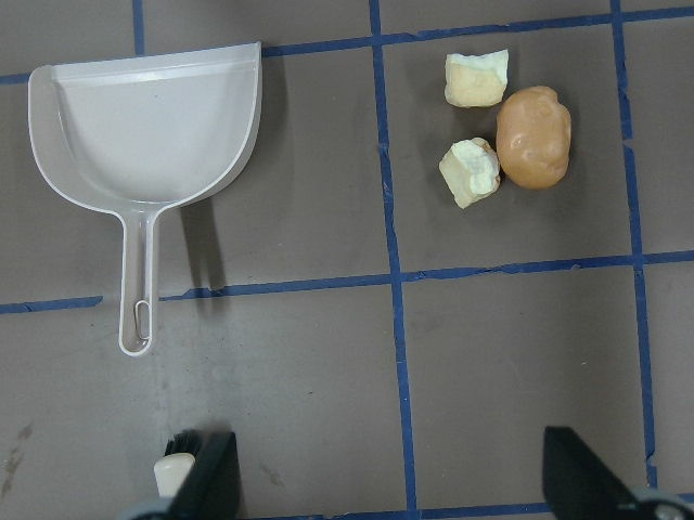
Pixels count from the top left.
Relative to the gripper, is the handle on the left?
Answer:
Yes
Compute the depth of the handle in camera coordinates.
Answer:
45.3 cm
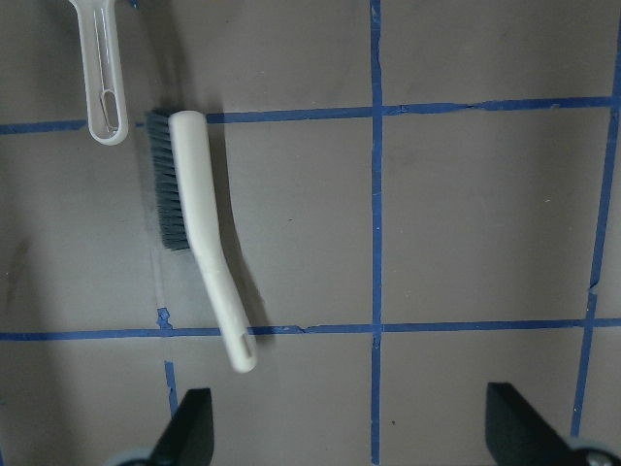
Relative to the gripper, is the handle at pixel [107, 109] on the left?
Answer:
Yes
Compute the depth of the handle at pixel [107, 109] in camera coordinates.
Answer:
44.7 cm
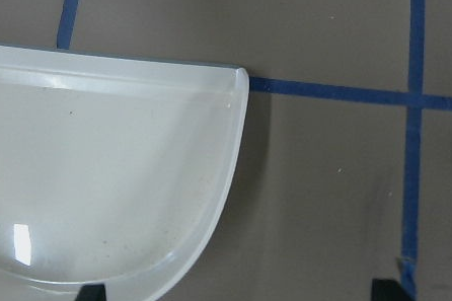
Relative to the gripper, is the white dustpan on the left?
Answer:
Yes
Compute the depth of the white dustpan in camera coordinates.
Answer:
29.2 cm
